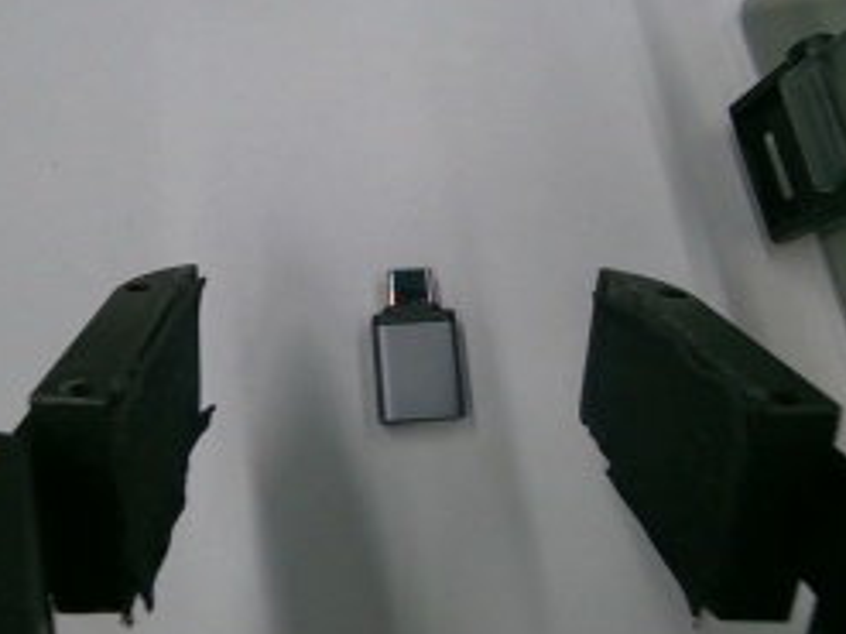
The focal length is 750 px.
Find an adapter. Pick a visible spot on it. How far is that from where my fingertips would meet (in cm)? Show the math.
Where the fingertips would meet: pixel (379, 321), depth ~ 11.2 cm
Adapter: pixel (416, 323), depth ~ 12.6 cm
Forward = object depth - fingertip depth = 12.6 - 11.2 = 1.4 cm
Right of the fingertips ~ 0.7 cm
Down from the fingertips ~ 0.2 cm
Total distance = sqrt(forward**2 + right**2 + down**2) = sqrt(1.4**2 + 0.7**2 + 0.2**2) = 1.6 cm
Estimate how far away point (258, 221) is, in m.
0.139
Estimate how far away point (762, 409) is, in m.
0.065
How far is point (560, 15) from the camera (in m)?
0.149
